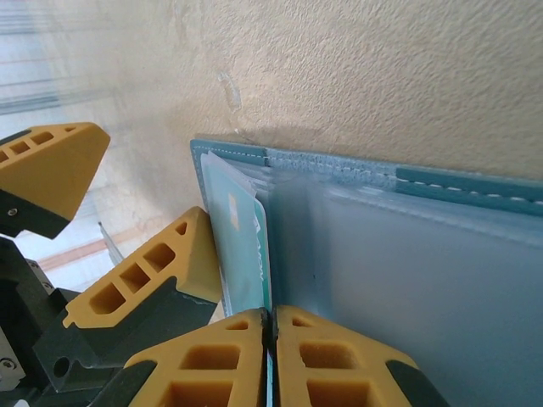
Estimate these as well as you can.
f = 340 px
<question>What move in the plane at right angles to the fingers makes the tool tip face the teal credit card near (x=236, y=212) head-on, in cm? A rough figure will do. Number only. Count right and up as positive.</question>
<answer>-1, 2</answer>
<question>What's the approach distance from the fingertips to the teal credit card near (x=236, y=212), in cm? A rough figure will do. Number only.</question>
<answer>3</answer>
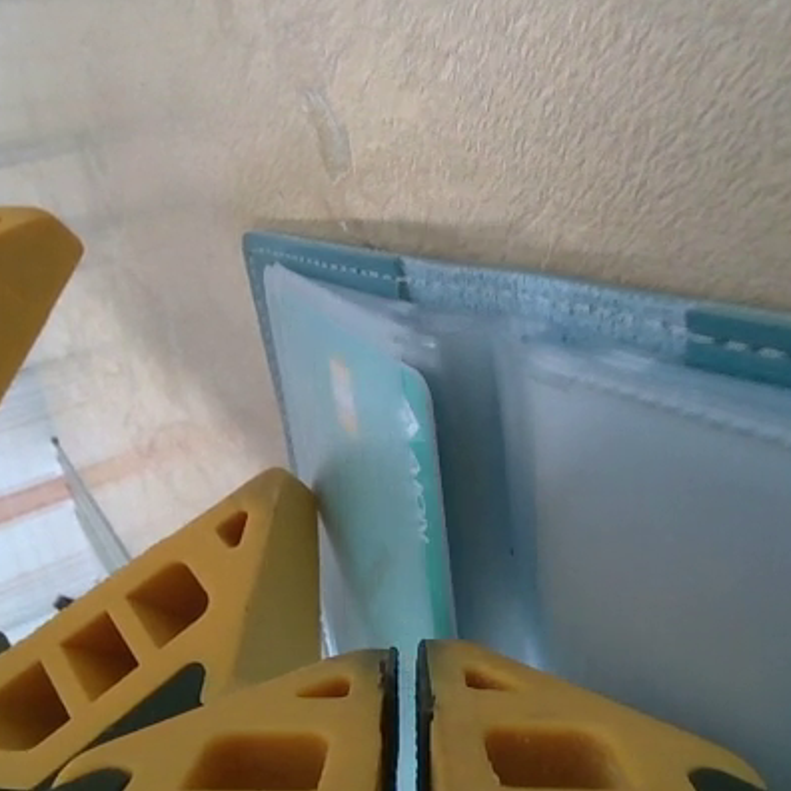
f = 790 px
<question>What move in the plane at right angles to the fingers makes the tool tip face the teal credit card near (x=358, y=404) head-on, in cm? A rough figure will do. Number only. Positive means right and up.</question>
<answer>-1, 2</answer>
<question>What's the approach distance from the fingertips to the teal credit card near (x=358, y=404), in cm? A rough figure will do. Number only.</question>
<answer>3</answer>
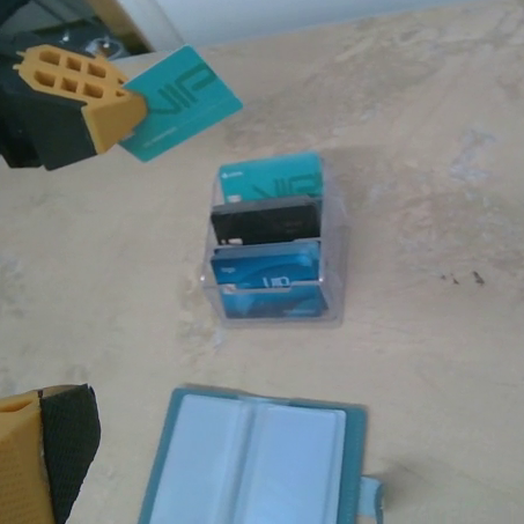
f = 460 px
<question>What move in the plane at right angles to the fingers makes the tool tip face the teal credit card near (x=186, y=98) head-on, in cm? A rough figure will do. Number only. Positive means right and up.</question>
<answer>-8, 3</answer>
<question>What's the approach distance from the fingertips to the thin credit card near (x=295, y=174), in cm? A rough figure will do. Number only.</question>
<answer>28</answer>
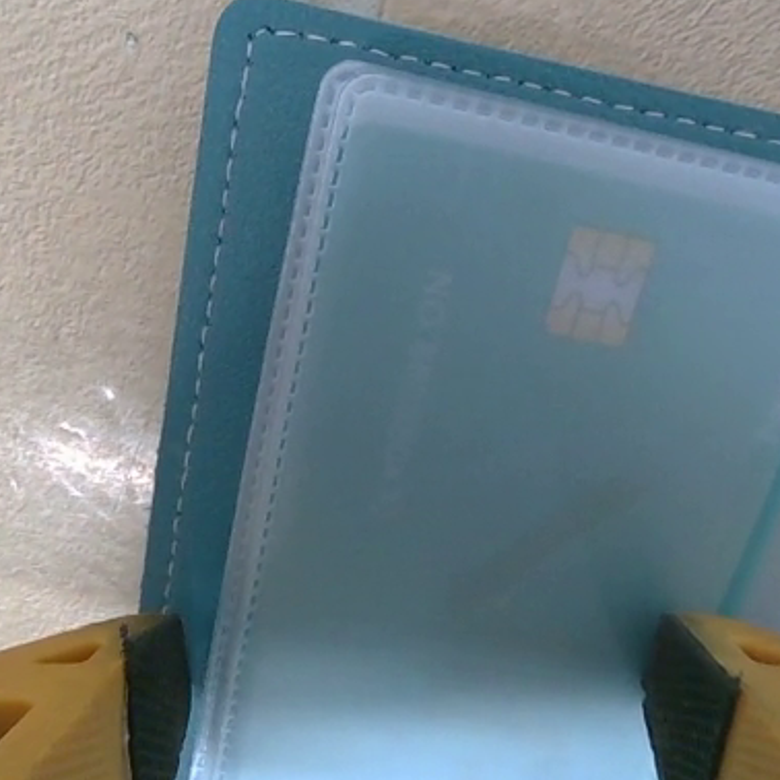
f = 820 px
<question>What move in the plane at right angles to the fingers makes the tool tip face the teal credit card near (x=554, y=322) head-on, in cm? A rough figure will do. Number only. Use signs: + is right and up.</question>
<answer>1, 4</answer>
